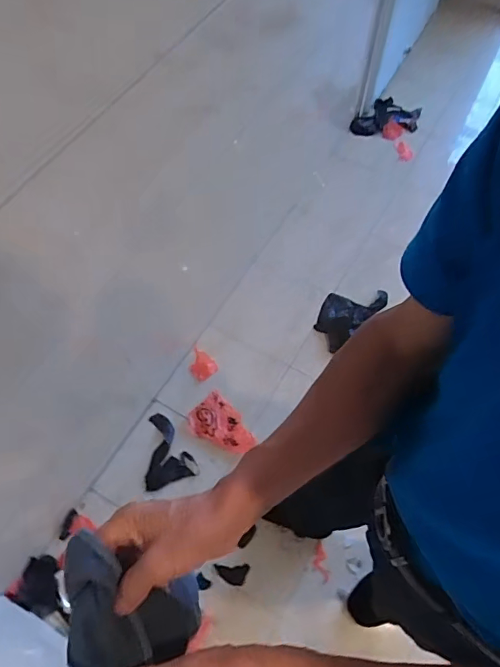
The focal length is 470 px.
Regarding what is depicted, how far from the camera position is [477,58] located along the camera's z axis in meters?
1.814

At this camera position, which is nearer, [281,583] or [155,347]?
[281,583]

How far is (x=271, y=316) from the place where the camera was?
5.000 feet

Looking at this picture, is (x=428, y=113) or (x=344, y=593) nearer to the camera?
(x=344, y=593)

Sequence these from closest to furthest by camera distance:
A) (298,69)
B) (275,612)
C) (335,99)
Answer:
(275,612), (298,69), (335,99)

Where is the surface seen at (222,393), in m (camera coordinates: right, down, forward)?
(-0.082, 0.181, 1.410)

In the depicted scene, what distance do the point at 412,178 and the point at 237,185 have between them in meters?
0.609

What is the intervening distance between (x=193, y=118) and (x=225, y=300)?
1.861ft

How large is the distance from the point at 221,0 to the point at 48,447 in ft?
3.820

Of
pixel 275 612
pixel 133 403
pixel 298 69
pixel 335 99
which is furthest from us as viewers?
pixel 335 99

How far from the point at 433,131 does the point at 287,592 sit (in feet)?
5.068

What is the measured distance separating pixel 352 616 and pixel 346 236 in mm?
1116

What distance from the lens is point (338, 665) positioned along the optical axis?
34.5 cm

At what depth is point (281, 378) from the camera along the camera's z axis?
1.422 m

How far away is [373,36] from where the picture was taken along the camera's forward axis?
159.3cm

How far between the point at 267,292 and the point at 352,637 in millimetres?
980

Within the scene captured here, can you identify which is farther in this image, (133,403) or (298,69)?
(298,69)

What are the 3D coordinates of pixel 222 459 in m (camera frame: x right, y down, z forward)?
(-0.080, 0.360, 1.345)

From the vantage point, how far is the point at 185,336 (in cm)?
151.1

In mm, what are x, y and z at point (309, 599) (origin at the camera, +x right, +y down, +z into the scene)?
(146, 651, 1145)

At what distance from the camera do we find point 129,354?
4.367 feet

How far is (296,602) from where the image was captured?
1142mm

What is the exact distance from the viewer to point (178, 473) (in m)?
1.334
